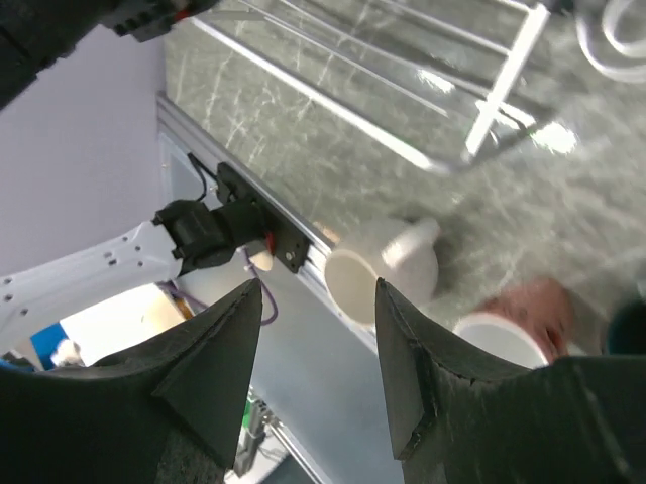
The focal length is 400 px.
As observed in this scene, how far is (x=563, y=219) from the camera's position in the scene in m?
0.29

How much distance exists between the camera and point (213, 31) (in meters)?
0.35

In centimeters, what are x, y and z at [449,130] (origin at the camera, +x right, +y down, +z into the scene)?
(9.9, -9.1, 32.7)

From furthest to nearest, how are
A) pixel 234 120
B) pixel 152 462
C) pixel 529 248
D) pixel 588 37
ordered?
pixel 234 120 > pixel 529 248 > pixel 588 37 > pixel 152 462

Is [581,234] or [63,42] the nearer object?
[63,42]

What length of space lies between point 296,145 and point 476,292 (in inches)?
10.25

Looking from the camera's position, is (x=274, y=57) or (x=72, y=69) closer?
(x=274, y=57)

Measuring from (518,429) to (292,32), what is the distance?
0.44 meters

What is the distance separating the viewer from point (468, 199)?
0.34m

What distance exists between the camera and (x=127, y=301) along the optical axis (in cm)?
156.4

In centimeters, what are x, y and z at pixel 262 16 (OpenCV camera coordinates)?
(-7.3, -24.4, 42.9)

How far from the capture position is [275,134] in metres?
0.49

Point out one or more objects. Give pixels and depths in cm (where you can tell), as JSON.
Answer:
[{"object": "red-brown mug", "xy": [515, 323], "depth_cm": 25.3}, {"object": "cream mug", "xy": [379, 273]}]

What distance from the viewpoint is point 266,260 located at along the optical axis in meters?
0.60

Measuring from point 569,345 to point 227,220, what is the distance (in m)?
0.40

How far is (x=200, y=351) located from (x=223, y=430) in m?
0.03

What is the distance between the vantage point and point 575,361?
34 millimetres

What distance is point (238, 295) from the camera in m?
0.12
